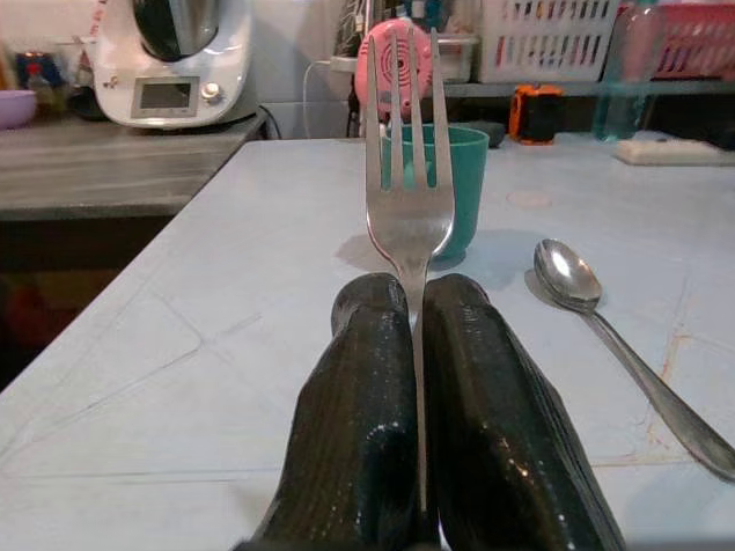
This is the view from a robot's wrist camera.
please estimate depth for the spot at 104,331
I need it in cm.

Roughly 28.4 centimetres.

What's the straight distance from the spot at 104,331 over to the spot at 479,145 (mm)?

Looks like 264 millimetres.

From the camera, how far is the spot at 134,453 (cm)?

It's about 20.0 centimetres away.

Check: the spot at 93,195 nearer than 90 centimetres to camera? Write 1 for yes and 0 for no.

1

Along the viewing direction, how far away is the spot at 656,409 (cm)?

About 22.2 centimetres from the camera.

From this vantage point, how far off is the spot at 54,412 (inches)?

Maybe 8.7 inches.

